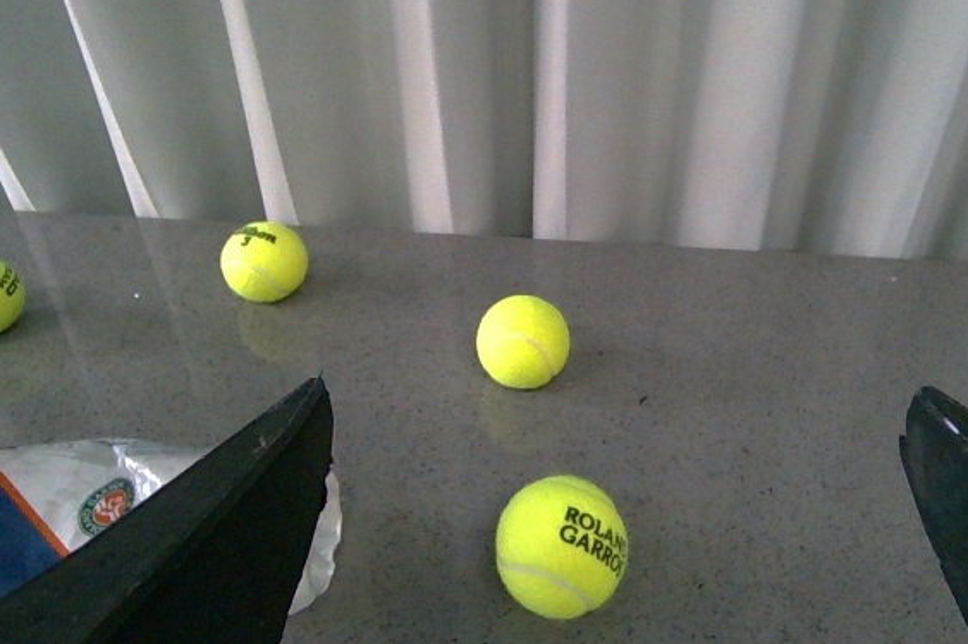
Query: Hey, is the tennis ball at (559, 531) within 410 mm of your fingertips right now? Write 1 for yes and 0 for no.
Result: 1
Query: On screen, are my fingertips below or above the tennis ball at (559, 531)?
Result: above
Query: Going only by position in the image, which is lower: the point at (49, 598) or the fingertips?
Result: the point at (49, 598)
